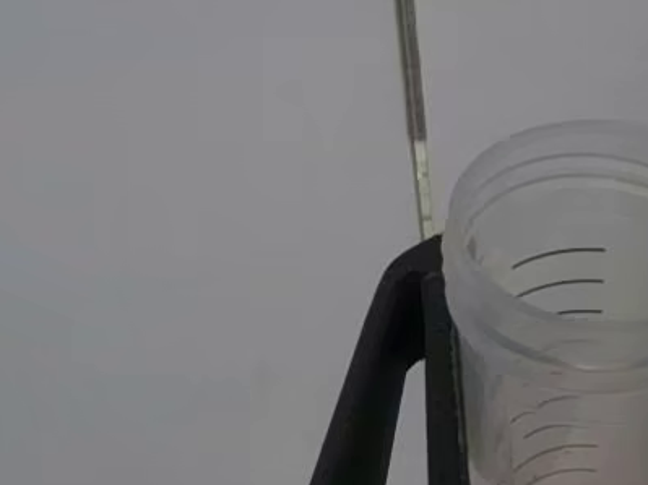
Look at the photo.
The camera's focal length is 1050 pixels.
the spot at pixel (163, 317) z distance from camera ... 34.4 centimeters
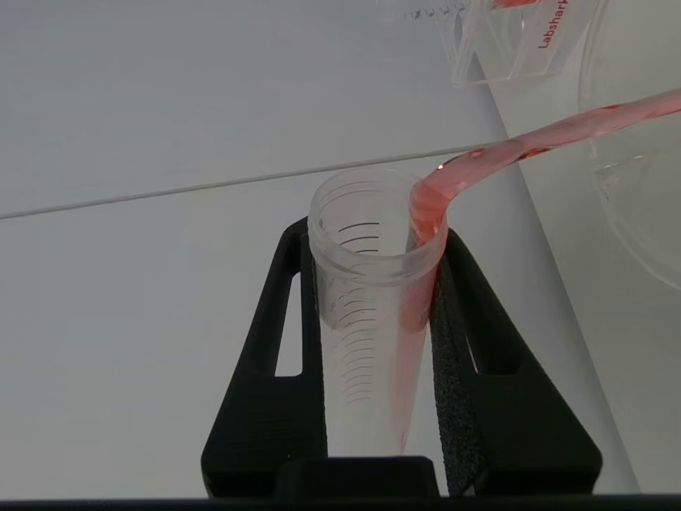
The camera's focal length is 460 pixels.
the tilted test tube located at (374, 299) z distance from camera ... 11.0 centimeters
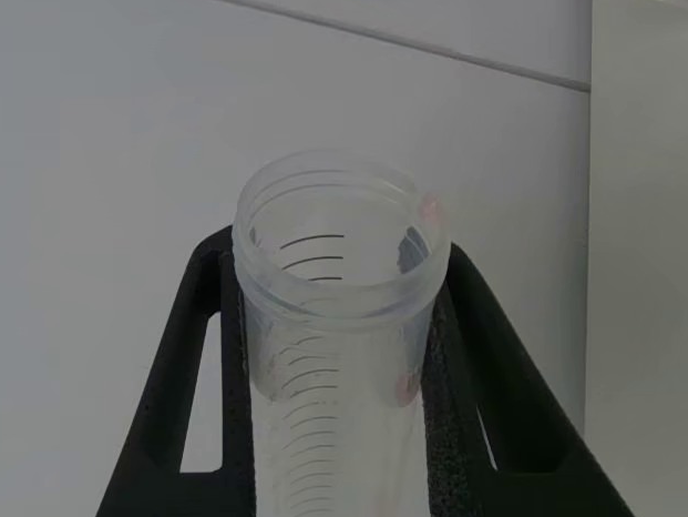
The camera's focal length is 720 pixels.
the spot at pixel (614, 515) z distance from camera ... 7.4 centimeters
